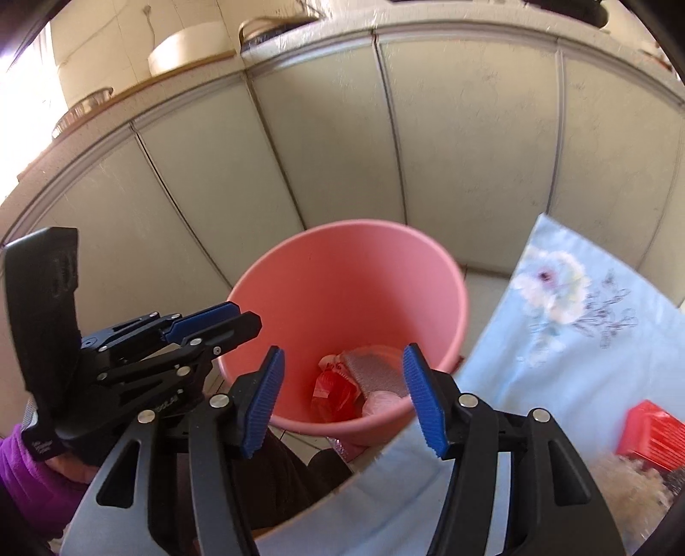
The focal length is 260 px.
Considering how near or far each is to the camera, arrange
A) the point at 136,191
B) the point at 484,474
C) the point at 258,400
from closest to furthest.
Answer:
1. the point at 484,474
2. the point at 258,400
3. the point at 136,191

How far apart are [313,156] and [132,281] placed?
0.576 m

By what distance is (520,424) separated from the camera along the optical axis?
0.065 m

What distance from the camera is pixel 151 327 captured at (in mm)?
146

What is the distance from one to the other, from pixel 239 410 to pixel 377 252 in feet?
0.816

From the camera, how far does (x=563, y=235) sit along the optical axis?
201 mm

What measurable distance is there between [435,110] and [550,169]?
29.9 cm

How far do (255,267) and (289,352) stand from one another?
4.92 inches

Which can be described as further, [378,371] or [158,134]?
[158,134]

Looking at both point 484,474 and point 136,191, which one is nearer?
point 484,474

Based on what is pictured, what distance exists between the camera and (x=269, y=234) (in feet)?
2.605

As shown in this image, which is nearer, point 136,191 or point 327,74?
point 136,191

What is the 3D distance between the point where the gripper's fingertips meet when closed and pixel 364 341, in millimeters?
276

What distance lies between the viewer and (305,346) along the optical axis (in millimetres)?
357

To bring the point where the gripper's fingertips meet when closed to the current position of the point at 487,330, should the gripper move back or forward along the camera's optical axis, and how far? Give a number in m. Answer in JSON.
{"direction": "forward", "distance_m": 0.042}

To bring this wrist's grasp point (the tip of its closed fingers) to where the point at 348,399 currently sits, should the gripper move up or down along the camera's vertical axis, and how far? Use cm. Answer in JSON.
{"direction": "down", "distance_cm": 11.8}

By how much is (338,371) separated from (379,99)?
56.8 centimetres

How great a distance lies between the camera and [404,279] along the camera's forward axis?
0.960 feet

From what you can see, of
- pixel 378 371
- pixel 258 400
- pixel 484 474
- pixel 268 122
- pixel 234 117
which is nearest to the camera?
pixel 484 474

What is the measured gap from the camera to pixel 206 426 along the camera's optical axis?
0.197ft

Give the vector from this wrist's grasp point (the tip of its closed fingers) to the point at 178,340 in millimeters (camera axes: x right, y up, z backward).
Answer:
(-113, -4, -23)

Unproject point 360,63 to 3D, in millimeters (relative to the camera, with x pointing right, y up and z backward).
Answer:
(38, 489, -440)

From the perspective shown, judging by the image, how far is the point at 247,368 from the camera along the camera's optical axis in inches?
8.92

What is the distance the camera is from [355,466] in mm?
332

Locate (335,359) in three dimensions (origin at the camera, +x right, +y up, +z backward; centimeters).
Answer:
(-1.2, -11.3, -37.3)

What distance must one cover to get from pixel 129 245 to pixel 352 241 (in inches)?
18.22

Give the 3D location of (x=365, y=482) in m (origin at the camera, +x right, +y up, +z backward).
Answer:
(0.013, -0.118, -0.122)
